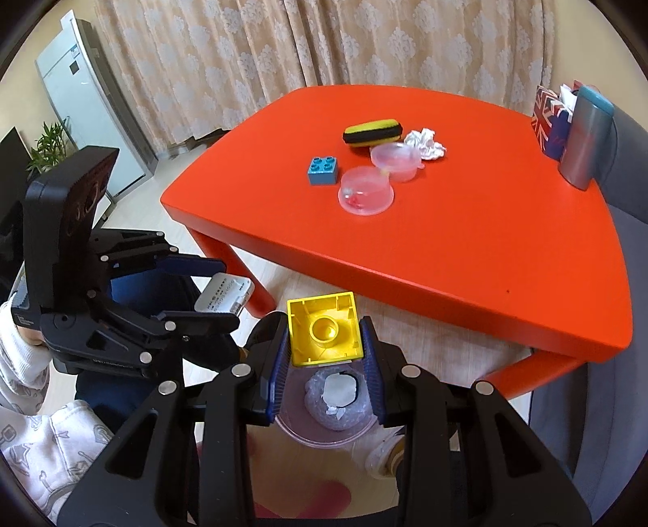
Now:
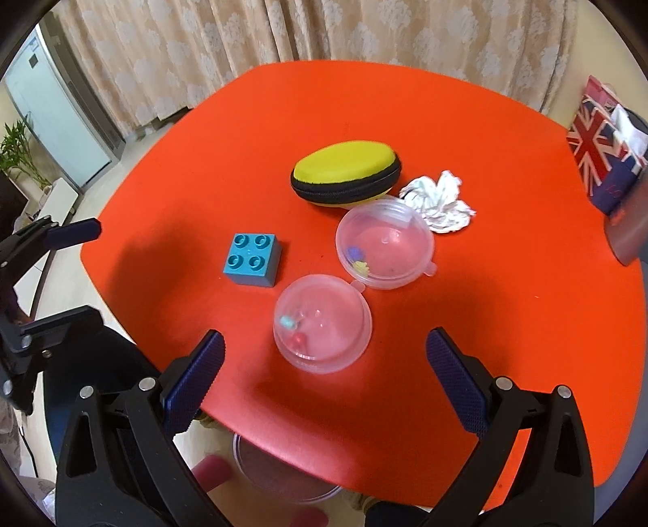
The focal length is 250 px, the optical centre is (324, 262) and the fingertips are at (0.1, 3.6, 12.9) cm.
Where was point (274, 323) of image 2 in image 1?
[339, 195]
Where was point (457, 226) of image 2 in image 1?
[435, 155]
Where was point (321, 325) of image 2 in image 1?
[366, 193]
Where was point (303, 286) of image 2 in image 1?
[355, 175]
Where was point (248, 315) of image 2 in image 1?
[321, 199]
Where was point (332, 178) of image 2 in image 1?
[365, 129]
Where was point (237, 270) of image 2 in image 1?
[316, 171]
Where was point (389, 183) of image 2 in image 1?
[395, 133]
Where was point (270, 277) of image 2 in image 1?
[334, 177]
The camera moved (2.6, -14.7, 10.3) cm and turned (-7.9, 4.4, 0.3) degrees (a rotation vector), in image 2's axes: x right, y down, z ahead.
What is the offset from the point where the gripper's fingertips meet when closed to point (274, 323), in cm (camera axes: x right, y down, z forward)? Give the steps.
Match in image 1: (339, 195)
Lens distortion: small
With the camera's turn undone = (339, 195) rotated by (7.9, -4.4, -0.3) degrees = (320, 156)
Disparity in y = 156 - 323 = -167 px
Pixels from centre = 156 - 262 = -106 px
Depth = (focal length × move down - pixels from centre × move ahead) / disparity = (250 × (-14.7) - (-106) × 10.3) / (-167) = (-3675 - (-1091.8)) / (-167) = -2583.2 / (-167) = 15.5 cm
Right of the camera ≈ -3.2 cm
Down from the camera ≈ 3.9 cm
Offset = (right, down, depth) - fingertips = (-3.2, 3.9, 15.5) - (0.1, 3.6, 12.9) = (-3.3, 0.3, 2.6) cm
Between the fingers? no
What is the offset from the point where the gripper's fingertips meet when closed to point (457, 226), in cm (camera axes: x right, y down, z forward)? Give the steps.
Match in image 1: (435, 155)
Lens distortion: too large to triangulate
Estimated depth ≈ 15.8 cm
Right of the camera ≈ 9.4 cm
Down from the camera ≈ -2.6 cm
Offset = (right, down, depth) - fingertips = (9.4, -2.6, 15.8) - (0.1, 3.6, 12.9) = (9.3, -6.2, 2.9) cm
Between the fingers? no
